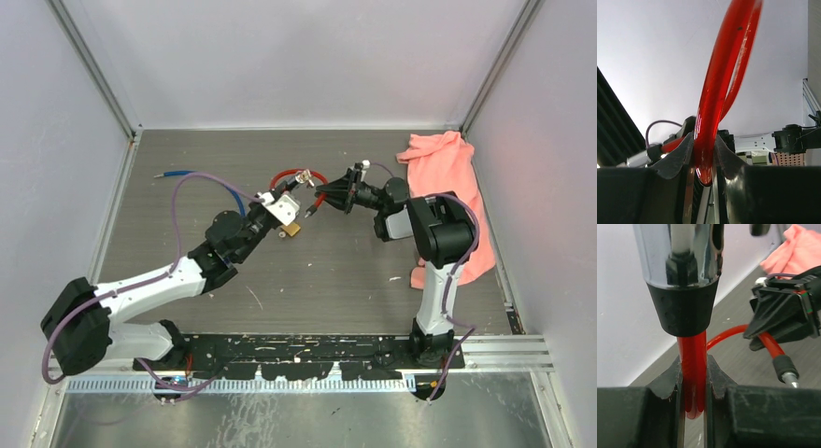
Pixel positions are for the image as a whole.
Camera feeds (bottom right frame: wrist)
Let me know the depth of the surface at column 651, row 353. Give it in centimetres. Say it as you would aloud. Sixty-four centimetres
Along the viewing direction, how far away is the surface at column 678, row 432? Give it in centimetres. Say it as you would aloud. Seven centimetres
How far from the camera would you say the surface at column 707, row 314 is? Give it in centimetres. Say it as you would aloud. Eight centimetres
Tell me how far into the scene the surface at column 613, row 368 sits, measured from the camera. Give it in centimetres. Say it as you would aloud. Fifty-nine centimetres
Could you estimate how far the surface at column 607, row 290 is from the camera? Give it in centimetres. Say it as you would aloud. Fifty centimetres
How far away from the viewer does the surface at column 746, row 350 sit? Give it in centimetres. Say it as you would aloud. Forty-eight centimetres
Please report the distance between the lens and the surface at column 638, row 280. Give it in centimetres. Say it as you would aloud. Fifty-three centimetres
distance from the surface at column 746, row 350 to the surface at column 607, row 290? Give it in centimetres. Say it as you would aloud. Forty-two centimetres
